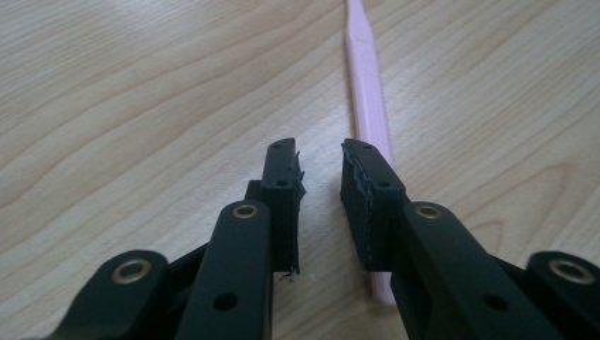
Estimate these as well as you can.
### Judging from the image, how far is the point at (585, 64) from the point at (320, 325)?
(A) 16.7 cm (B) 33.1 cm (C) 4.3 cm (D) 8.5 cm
(A) 16.7 cm

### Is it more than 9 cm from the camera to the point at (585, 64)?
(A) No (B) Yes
(B) Yes

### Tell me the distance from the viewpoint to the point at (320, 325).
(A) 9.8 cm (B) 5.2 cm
(A) 9.8 cm

